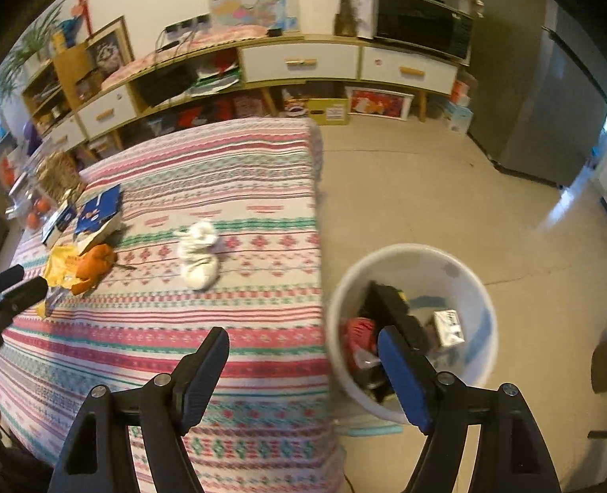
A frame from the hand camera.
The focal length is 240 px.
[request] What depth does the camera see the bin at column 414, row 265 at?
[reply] around 10.3 inches
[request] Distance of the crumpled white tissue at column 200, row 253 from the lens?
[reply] around 8.2 inches
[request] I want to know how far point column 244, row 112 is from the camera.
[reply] around 40.2 inches
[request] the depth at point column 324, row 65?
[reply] around 31.5 inches
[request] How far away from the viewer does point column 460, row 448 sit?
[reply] around 1.4 inches
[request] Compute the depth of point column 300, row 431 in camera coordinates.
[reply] around 5.7 inches
